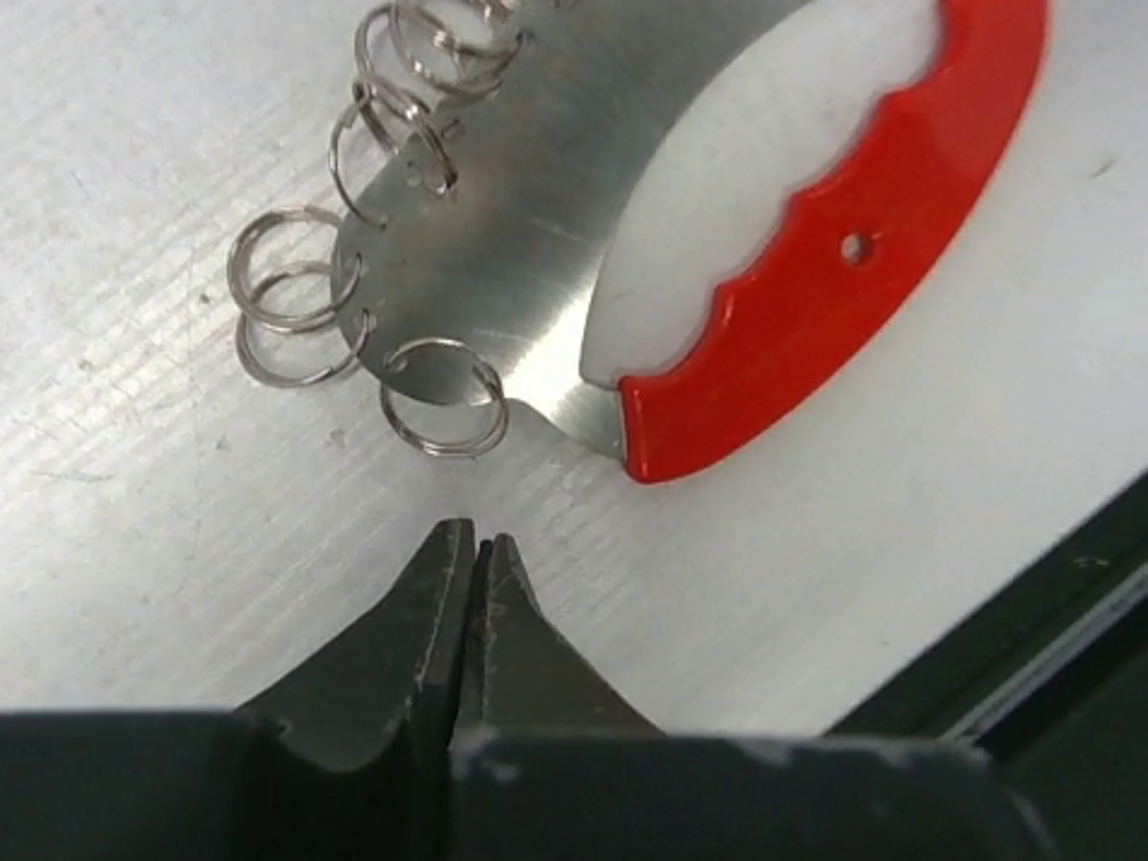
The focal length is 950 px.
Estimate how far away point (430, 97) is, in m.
0.169
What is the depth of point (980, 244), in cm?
18.3
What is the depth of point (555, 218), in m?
0.174
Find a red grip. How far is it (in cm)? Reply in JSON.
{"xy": [862, 235], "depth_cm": 17.9}
